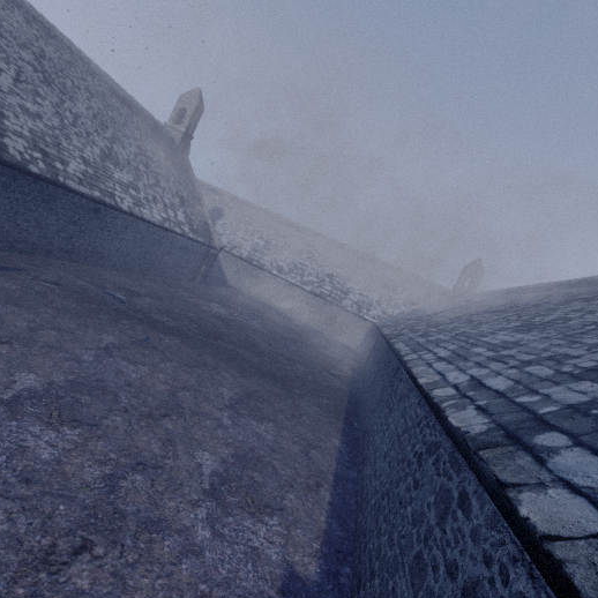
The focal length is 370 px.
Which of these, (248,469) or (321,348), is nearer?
(248,469)

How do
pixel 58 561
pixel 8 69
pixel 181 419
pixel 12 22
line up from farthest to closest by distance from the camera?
pixel 12 22 > pixel 8 69 > pixel 181 419 > pixel 58 561

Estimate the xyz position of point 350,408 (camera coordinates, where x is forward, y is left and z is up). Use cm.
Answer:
(1423, -186, -402)

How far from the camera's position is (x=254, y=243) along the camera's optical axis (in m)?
37.4

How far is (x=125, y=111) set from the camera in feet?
65.0

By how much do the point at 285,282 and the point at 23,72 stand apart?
82.1ft

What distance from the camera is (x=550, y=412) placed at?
366cm

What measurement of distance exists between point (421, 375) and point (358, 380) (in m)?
14.0

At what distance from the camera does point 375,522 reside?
5.75 meters

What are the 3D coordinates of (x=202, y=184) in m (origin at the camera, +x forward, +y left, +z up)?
(43.05, 11.71, 13.94)

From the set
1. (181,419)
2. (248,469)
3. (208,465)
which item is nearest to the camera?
(208,465)

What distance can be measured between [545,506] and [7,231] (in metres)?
15.0

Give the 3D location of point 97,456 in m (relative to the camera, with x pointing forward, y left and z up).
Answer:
(5.23, 2.89, -2.24)

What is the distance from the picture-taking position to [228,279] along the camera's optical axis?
35875 mm

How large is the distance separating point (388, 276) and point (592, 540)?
37.3 meters

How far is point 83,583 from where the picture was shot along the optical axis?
11.8 ft

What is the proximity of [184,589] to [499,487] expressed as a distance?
137 inches

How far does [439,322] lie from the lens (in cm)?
1565

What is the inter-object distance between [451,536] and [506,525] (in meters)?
0.78

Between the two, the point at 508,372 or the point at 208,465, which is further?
the point at 208,465

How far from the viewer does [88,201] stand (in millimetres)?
14172

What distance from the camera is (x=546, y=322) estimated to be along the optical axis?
27.4 ft

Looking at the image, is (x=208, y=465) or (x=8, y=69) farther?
(x=8, y=69)
